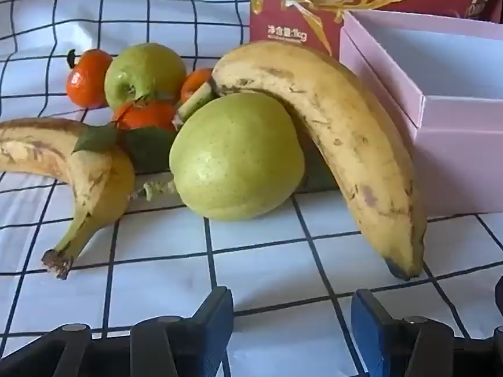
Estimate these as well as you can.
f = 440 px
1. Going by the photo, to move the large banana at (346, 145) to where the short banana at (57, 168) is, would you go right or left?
Left.
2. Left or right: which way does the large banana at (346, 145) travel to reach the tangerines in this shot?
Left.
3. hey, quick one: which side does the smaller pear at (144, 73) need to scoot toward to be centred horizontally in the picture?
Right.
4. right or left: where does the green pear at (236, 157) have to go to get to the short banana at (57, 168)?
Left.
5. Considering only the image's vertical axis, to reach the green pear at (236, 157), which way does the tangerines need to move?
Down.
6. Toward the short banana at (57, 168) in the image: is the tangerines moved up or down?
Down.
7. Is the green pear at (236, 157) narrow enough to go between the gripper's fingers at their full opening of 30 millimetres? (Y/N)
N.
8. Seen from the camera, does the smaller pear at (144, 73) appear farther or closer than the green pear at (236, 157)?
Farther.
